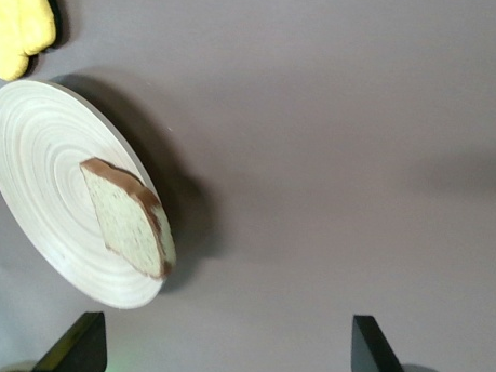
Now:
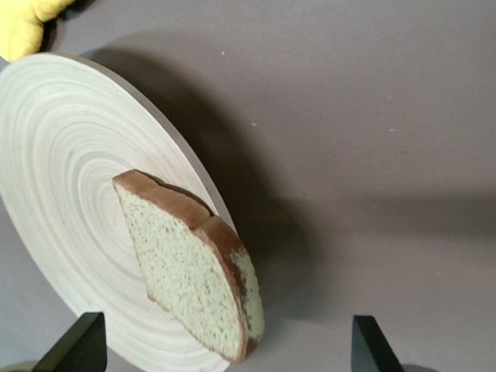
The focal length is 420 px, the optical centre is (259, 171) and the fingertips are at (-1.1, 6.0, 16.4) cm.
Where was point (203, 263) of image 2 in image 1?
[136, 215]
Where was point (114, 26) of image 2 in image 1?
[78, 60]
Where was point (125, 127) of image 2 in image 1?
[87, 128]
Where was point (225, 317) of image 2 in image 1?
[151, 249]
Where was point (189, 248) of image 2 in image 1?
[128, 206]
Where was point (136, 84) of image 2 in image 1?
[93, 102]
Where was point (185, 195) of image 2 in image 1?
[127, 173]
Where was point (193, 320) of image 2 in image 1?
[134, 256]
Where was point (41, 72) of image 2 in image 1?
[28, 91]
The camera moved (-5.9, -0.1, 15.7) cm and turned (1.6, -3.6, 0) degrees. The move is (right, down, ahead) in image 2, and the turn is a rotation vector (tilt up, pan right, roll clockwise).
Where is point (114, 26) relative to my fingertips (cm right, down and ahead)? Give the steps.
In image 1: (78, 60)
Lens distortion: small
Without the rotation = (78, 60) rotated by (-1.6, 3.6, 0) degrees = (110, 75)
Disparity in y = 75 - 26 = 49 px
Pixels from centre = 75 - 171 = -96 px
Depth = (focal length * move down - pixels from centre * move ahead) / disparity = (420 * (-0.1) - (-96) * 15.7) / 49 = (-42 - (-1507.2)) / 49 = 1465.2 / 49 = 29.9 cm
Right of the camera ≈ -10.5 cm
Down from the camera ≈ -10.5 cm
Offset = (right, down, depth) - fingertips = (-10.5, -10.5, 29.9) - (-1.1, 6.0, 16.4) = (-9.4, -16.5, 13.5) cm
If I closed now, would that point be between the fingertips? no
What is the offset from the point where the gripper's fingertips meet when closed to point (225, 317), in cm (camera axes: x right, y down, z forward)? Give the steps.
In image 1: (151, 249)
Lens distortion: small
Without the rotation = (151, 249) rotated by (-1.6, 3.6, 0) degrees = (178, 260)
Disparity in y = 260 - 317 = -57 px
Pixels from centre = 260 - 171 = 89 px
Depth = (focal length * move down - pixels from centre * move ahead) / disparity = (420 * (-0.1) - 89 * 15.7) / (-57) = (-42 - 1397.3) / (-57) = -1439.3 / (-57) = 25.3 cm
Right of the camera = (x - centre x) * depth / focal length = (225 - 259) * 25.3 / 420 = -2.0 cm
Down from the camera = (y - centre y) * depth / focal length = (317 - 171) * 25.3 / 420 = 8.8 cm
Offset = (right, down, depth) - fingertips = (-2.0, 8.8, 25.3) - (-1.1, 6.0, 16.4) = (-0.9, 2.8, 8.9) cm
If I closed now, would that point be between the fingertips? no
